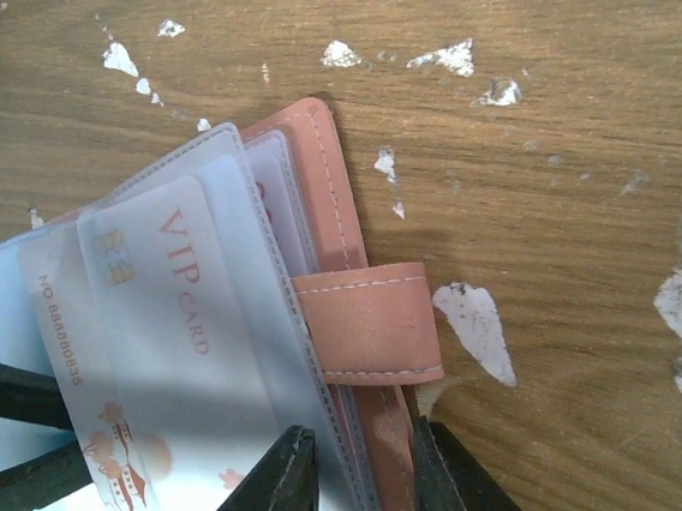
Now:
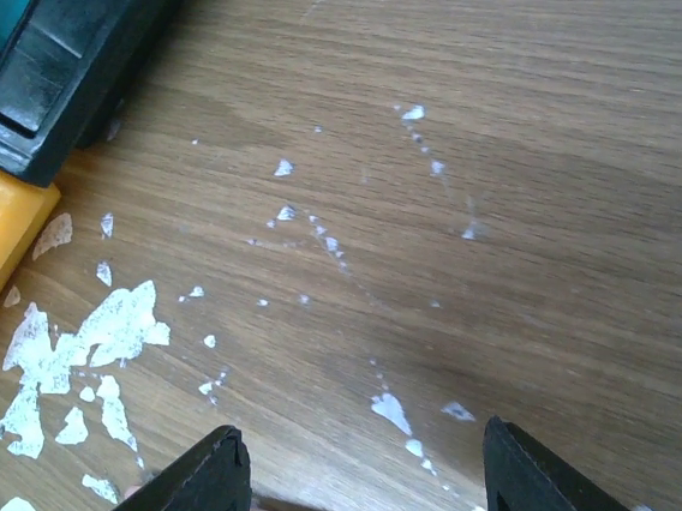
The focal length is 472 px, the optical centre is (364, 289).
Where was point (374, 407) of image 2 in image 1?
[106, 64]
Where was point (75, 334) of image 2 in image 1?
out of view
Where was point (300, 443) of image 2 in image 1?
[57, 134]
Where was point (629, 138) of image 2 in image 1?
out of view
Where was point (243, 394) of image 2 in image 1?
[6, 110]
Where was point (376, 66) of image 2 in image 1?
out of view
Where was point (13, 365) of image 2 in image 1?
out of view
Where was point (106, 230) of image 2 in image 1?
out of view
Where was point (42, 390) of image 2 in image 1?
out of view
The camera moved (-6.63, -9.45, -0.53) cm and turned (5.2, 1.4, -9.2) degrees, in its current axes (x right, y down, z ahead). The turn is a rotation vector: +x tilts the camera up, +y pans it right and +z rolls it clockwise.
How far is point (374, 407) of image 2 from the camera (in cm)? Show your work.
Same point in image 1: (106, 64)
Lens distortion: small
Without the rotation = (106, 64) rotated by (-5.2, -1.4, 9.2) degrees = (137, 74)
Shift in y = 74 - 407 = -333 px
Pixels from centre = 74 - 289 = -215 px
Depth = (focal length × move down - pixels from centre × move ahead) / shift = (472 × (-9.45) - (-215) × (-0.53)) / (-333) = (-4460.4 - 113.95) / (-333) = -4574.35 / (-333) = 13.7 cm
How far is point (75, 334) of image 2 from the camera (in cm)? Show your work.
Same point in image 1: out of view, so can't triangulate
Depth by eye ≈ 18.6 cm
